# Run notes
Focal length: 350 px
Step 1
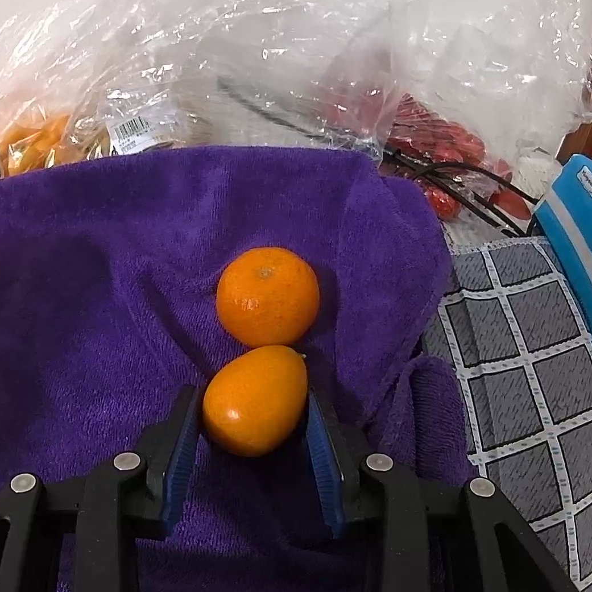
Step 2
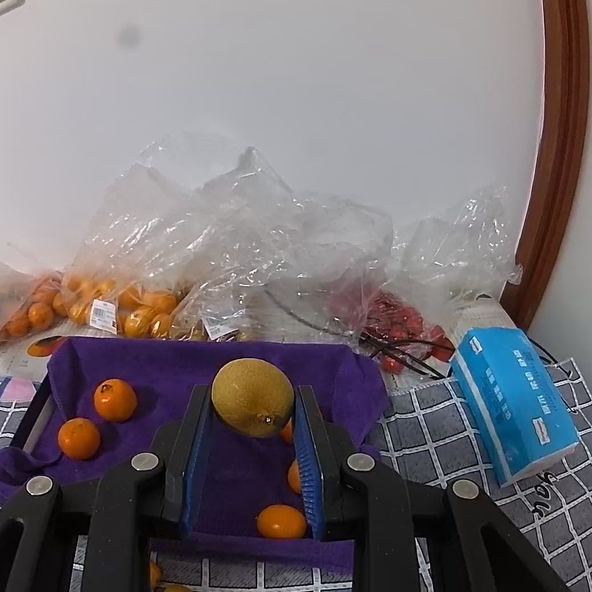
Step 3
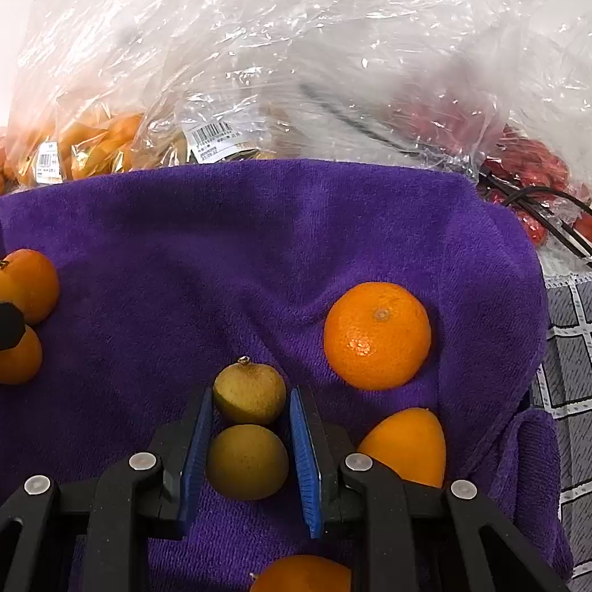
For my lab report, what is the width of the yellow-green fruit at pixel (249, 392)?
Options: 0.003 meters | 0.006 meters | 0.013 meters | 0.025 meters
0.025 meters
